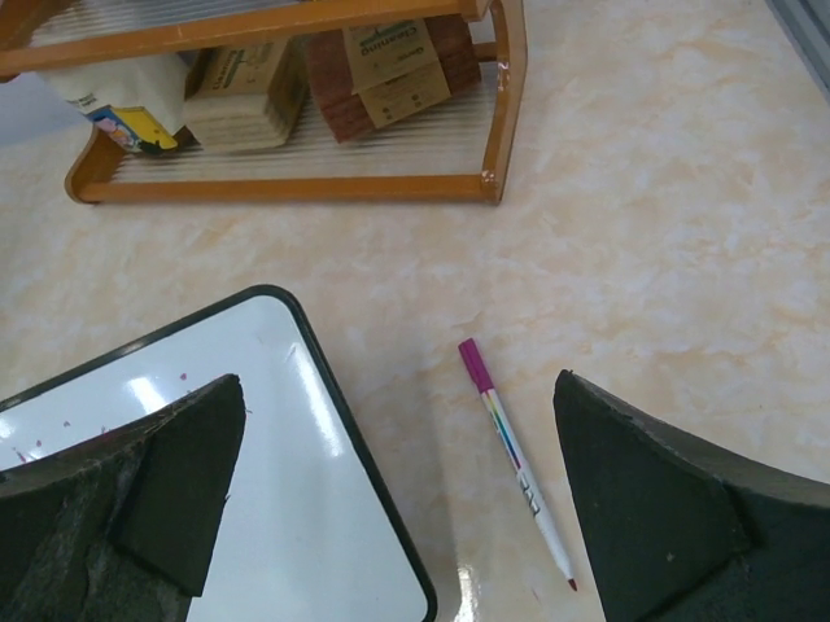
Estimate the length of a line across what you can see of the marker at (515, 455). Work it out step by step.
Physical span: about 16.9 cm
Endpoints: (464, 341), (576, 590)
Span in the image = sqrt((576 - 464)^2 + (590 - 341)^2) = 273 px
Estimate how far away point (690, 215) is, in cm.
37.4
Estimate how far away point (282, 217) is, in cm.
49.4
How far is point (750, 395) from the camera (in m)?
0.307
